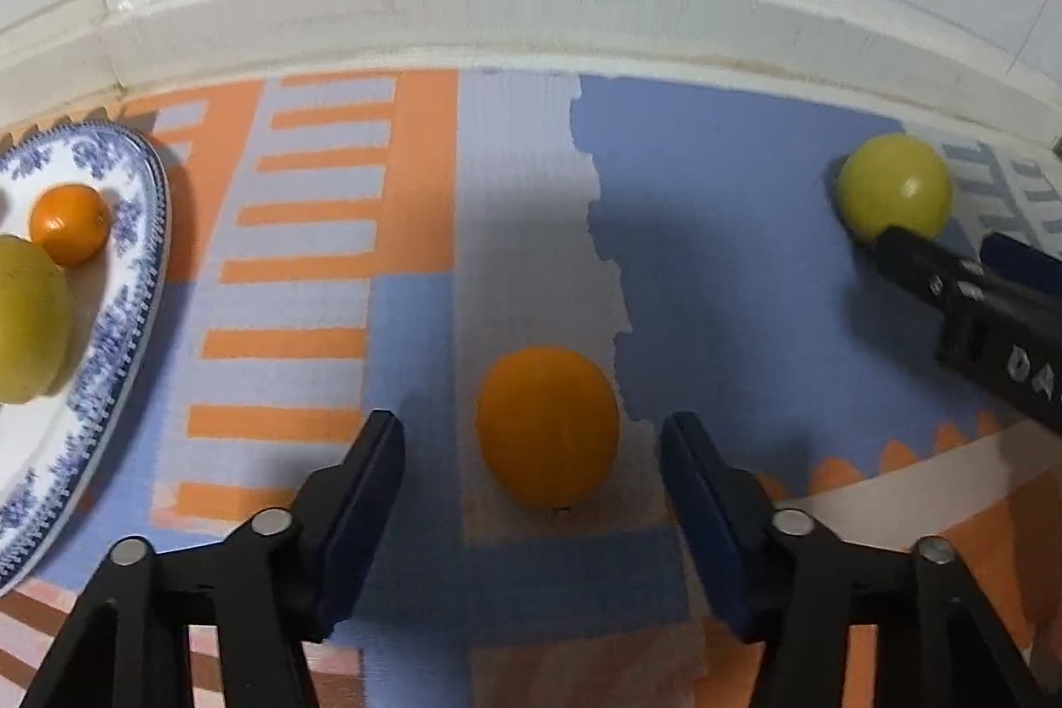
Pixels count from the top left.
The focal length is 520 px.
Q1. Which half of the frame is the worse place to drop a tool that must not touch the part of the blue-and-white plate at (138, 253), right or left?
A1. left

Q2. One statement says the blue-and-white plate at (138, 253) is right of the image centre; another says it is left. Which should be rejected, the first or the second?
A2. the first

